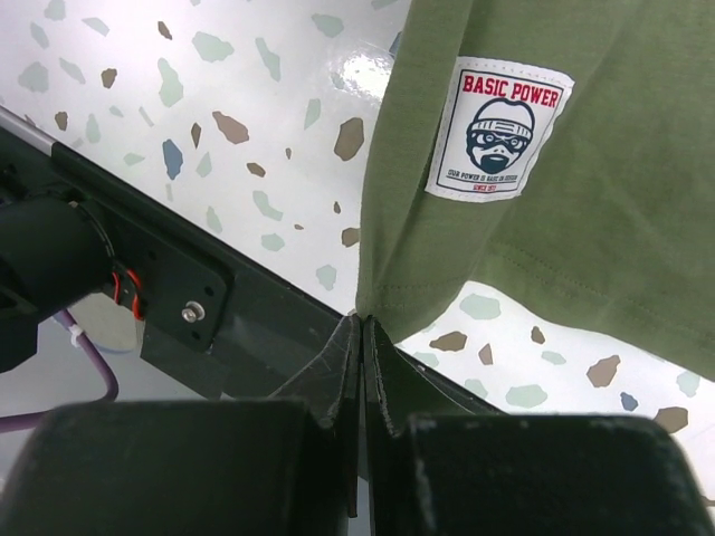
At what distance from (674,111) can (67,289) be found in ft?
0.947

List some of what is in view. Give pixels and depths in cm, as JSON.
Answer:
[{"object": "white sewn label", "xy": [497, 128], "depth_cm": 15.7}]

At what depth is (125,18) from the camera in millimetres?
203

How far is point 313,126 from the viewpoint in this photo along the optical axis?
7.82 inches

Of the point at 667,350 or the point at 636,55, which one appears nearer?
the point at 636,55

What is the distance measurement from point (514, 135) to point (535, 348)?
0.108 m

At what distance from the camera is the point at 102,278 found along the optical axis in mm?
258

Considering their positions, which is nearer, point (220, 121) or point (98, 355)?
point (220, 121)

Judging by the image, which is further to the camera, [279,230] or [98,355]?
[98,355]

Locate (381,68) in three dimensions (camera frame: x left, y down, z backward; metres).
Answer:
(-0.006, -0.084, -0.178)

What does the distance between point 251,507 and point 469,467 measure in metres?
0.015

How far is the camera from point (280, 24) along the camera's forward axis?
182 mm

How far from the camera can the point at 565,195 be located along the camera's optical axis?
0.177 metres

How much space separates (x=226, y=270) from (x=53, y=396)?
0.270 meters

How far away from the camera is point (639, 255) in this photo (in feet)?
0.585

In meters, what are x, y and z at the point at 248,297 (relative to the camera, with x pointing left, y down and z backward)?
(0.069, 0.013, -0.259)

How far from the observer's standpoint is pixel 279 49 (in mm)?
187

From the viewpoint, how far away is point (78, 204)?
9.70 inches
